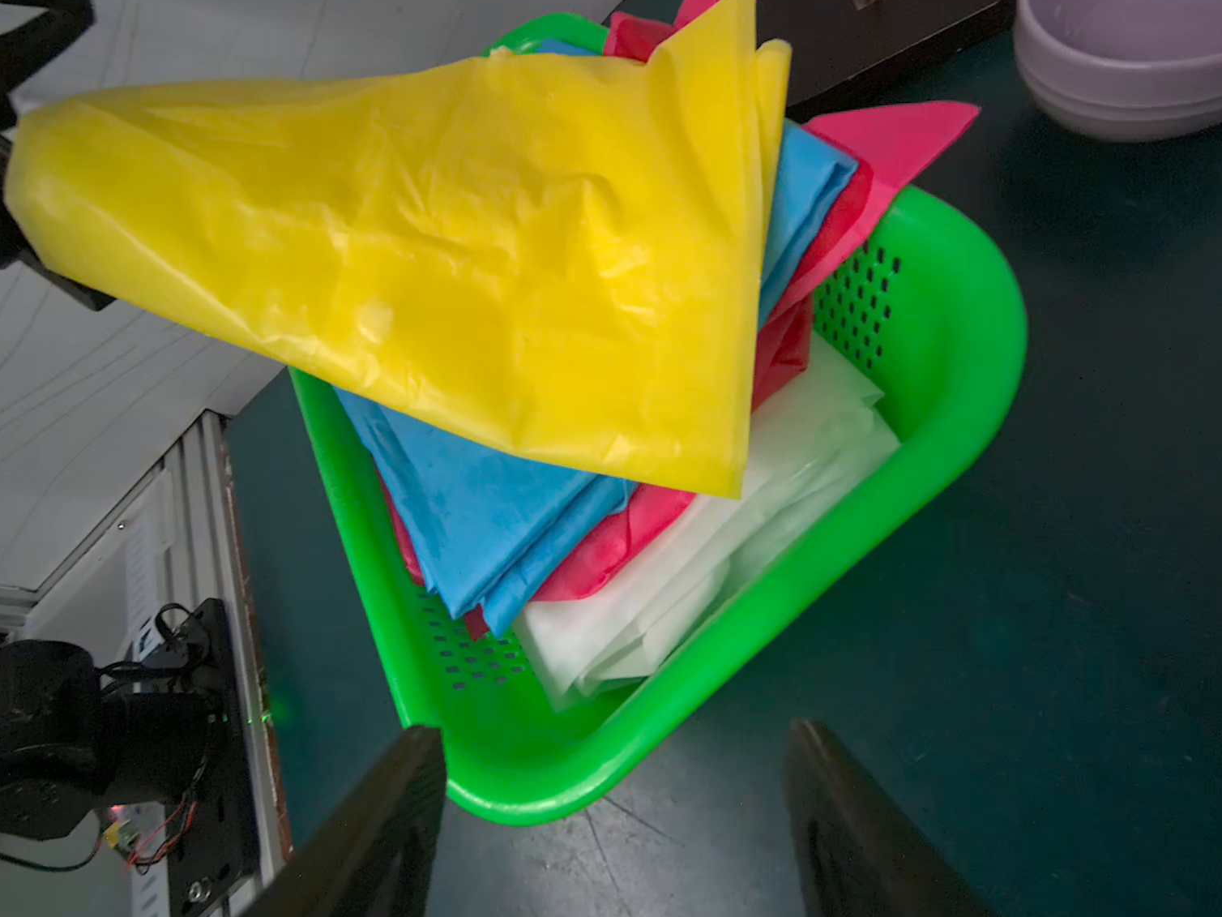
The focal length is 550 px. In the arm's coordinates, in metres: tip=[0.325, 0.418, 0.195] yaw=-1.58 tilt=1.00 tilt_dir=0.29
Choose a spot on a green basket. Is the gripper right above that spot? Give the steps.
Green basket: pixel (980, 316)
Going straight down, the gripper lands at: (773, 765)
Gap right in the picture ~ 0.098 m
Gap up in the picture ~ 0.124 m
Picture right, in the arm's axes = (cos(yaw), sin(yaw)) = (cos(-1.58), sin(-1.58)) = (-0.009, -1.000)
Picture up, in the arm's axes = (-sin(yaw), cos(yaw)) = (1.000, -0.009)
Move = gap right * picture right + gap up * picture up = 0.098 * (-0.009, -1.000) + 0.124 * (1.000, -0.009) = (0.123, -0.099) m
Target = tip + move = (0.325, 0.418) + (0.123, -0.099) = (0.448, 0.319) m
Distance to move = sqrt(0.123**2 + (-0.099)**2) = 0.158 m
Lined up (within 0.02 m)? 0.158 >= 0.02, so no
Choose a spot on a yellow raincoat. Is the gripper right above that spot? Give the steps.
Yellow raincoat: pixel (475, 255)
Going straight down, the gripper lands at: (773, 765)
Gap right in the picture ~ -0.055 m
Gap up in the picture ~ 0.146 m
Picture right, in the arm's axes = (cos(yaw), sin(yaw)) = (cos(-1.58), sin(-1.58)) = (-0.009, -1.000)
Picture up, in the arm's axes = (-sin(yaw), cos(yaw)) = (1.000, -0.009)
Move = gap right * picture right + gap up * picture up = -0.055 * (-0.009, -1.000) + 0.146 * (1.000, -0.009) = (0.146, 0.054) m
Target = tip + move = (0.325, 0.418) + (0.146, 0.054) = (0.471, 0.472) m
Distance to move = sqrt(0.146**2 + 0.054**2) = 0.156 m
Lined up (within 0.02 m)? 0.156 >= 0.02, so no
